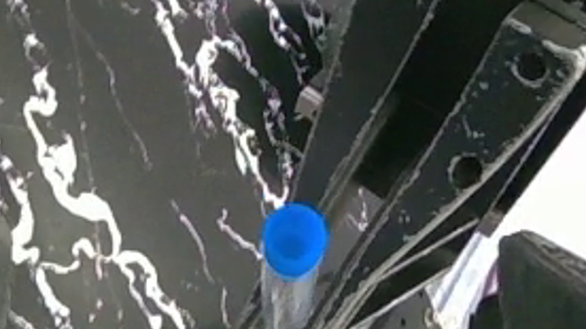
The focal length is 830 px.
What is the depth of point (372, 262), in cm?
22.3
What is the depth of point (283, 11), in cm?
59.4
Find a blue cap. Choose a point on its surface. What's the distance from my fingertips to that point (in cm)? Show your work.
Where the fingertips would meet: pixel (257, 244), depth ≈ 14.9 cm
Blue cap: pixel (296, 230), depth ≈ 16.5 cm
Forward = object depth − fingertip depth = 16.5 − 14.9 = 1.6 cm
Right of the fingertips ≈ 0.7 cm
Down from the fingertips ≈ -0.1 cm
Total distance = √(forward² + right² + down²) = √(1.6² + 0.7² + (-0.1)²) = 1.7 cm
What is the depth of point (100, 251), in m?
0.409
